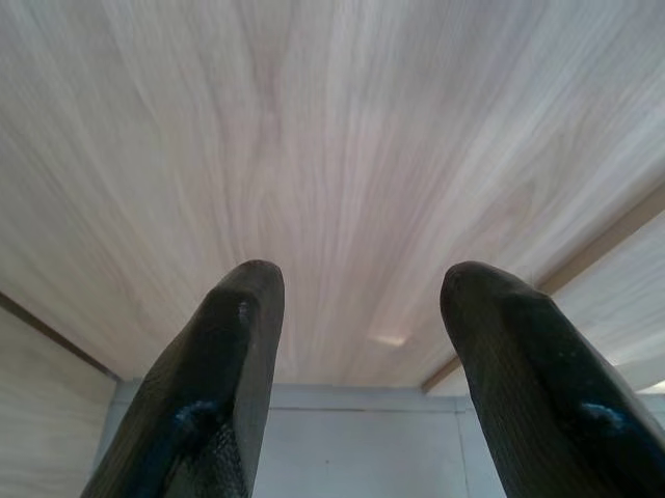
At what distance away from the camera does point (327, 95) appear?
18.7 centimetres

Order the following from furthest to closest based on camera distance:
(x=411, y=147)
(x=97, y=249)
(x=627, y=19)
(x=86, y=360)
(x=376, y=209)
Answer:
(x=86, y=360) > (x=97, y=249) > (x=376, y=209) > (x=411, y=147) > (x=627, y=19)

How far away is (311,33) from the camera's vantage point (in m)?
0.162

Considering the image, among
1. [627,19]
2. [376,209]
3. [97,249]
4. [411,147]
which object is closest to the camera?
[627,19]

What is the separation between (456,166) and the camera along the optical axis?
224 mm

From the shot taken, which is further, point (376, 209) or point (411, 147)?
point (376, 209)

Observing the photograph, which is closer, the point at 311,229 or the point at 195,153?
the point at 195,153

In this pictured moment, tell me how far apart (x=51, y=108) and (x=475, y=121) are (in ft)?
0.646

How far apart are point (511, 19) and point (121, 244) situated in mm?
270

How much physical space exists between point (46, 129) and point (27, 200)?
7.3cm

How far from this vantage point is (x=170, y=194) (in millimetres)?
247

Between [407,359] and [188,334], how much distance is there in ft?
1.647

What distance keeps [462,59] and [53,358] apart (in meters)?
0.538

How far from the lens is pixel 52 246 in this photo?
0.299m

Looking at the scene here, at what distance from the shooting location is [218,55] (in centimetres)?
17.0

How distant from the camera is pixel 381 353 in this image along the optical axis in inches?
20.08

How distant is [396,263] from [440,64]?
0.169m

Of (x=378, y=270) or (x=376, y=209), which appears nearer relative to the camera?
(x=376, y=209)

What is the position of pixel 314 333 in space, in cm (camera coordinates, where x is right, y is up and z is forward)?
(-2.1, -9.6, 45.5)

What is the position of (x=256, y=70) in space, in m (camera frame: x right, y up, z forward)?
(-0.032, 0.073, 0.175)

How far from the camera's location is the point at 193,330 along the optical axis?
0.215 ft

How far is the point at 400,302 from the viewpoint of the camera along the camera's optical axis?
379 mm

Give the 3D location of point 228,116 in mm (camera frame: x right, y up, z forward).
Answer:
(-49, 60, 197)
